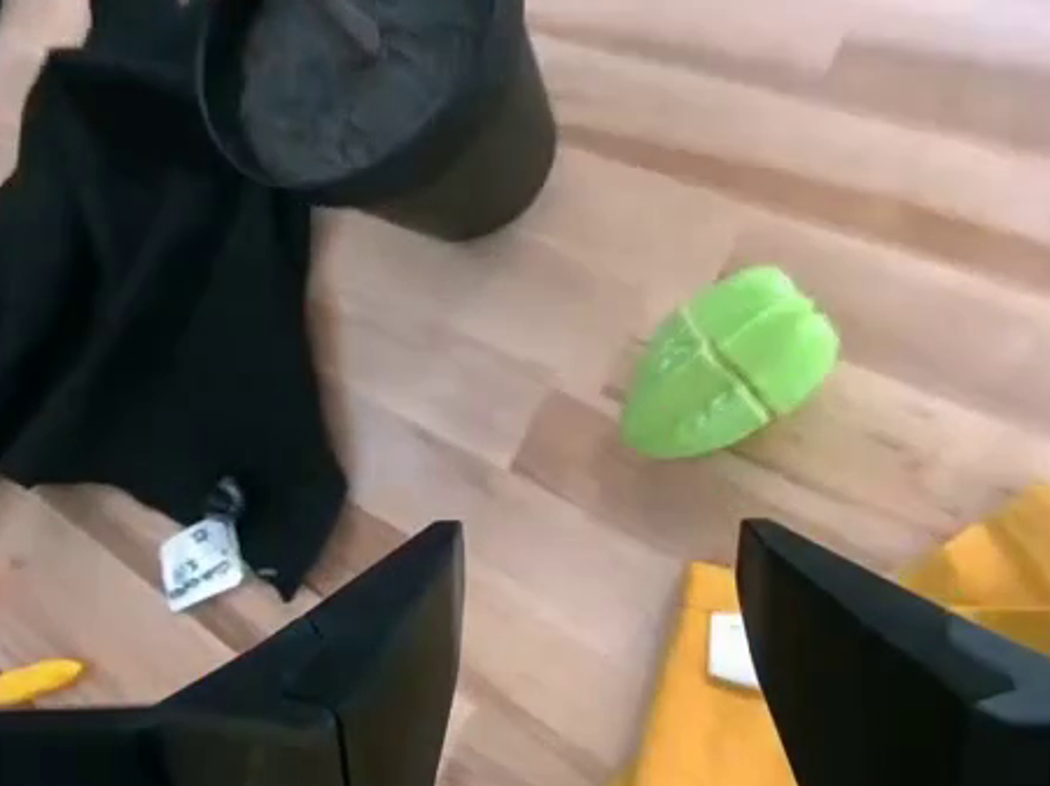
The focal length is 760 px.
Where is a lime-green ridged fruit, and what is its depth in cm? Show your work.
Pixel: (740, 358)
Edges: (623, 422), (817, 310)
Apparent span = √((817 - 623)² + (422 - 310)²) = 224 px
Actual span ≈ 7.4 cm
Distance from the camera = focal length · actual span / apparent span = 760 · 7.4 / 224 = 25.1 cm
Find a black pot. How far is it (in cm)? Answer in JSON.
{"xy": [460, 178], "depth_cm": 26.6}
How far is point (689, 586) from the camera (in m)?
0.266
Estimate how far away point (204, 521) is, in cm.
35.8
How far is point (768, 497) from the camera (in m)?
0.272
